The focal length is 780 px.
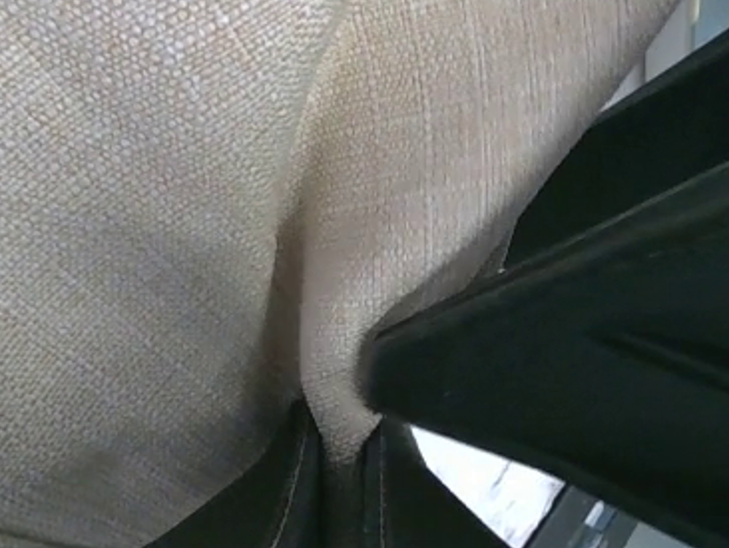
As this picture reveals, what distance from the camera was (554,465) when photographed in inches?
4.25

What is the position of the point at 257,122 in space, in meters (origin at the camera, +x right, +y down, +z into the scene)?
(-0.015, -0.021, 0.110)

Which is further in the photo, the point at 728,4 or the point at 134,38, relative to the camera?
the point at 728,4

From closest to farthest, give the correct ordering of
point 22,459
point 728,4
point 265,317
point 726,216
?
point 726,216, point 22,459, point 265,317, point 728,4

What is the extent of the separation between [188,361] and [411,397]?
0.121ft

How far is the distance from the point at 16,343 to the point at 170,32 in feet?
0.144

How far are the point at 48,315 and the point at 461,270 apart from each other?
58 mm

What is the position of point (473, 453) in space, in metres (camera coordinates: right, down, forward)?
(0.032, 0.053, 0.226)

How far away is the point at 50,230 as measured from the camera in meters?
0.099

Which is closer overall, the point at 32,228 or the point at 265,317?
the point at 32,228

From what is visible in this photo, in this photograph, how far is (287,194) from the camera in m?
0.121

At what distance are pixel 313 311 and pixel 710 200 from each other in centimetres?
6.0

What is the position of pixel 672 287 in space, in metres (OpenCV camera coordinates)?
(0.036, 0.002, 0.091)

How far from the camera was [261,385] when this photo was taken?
0.137 m

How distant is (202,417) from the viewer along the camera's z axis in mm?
131

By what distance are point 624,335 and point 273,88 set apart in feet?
0.188

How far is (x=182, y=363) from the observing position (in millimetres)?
123

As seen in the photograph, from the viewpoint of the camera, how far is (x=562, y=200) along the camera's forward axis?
5.86 inches

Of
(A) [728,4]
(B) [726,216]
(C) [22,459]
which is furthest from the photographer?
(A) [728,4]

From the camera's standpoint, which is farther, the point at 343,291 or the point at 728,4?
the point at 728,4

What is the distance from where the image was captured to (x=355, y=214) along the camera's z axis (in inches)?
4.68

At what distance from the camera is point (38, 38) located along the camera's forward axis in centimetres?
9.3
